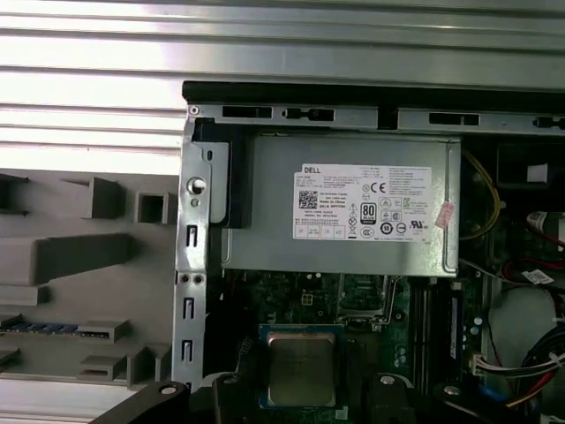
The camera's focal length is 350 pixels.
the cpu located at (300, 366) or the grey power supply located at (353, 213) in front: cpu
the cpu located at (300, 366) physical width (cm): 2.9
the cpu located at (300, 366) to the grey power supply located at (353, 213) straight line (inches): 3.4
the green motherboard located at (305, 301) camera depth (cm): 32.7
